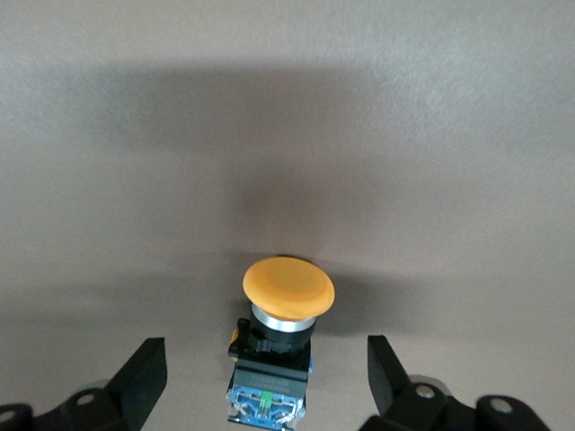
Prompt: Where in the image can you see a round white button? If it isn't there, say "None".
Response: None

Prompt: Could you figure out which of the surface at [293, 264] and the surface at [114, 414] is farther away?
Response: surface at [293, 264]

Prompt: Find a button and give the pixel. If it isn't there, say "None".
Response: [287, 286]

